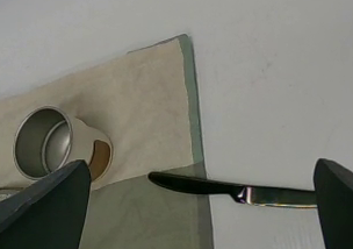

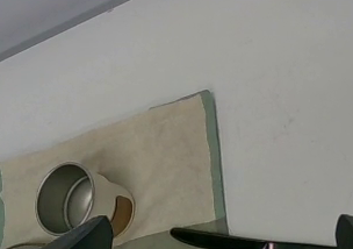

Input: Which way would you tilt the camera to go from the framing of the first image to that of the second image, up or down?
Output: up
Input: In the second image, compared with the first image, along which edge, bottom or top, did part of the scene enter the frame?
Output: top
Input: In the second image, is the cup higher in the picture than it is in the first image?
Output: no
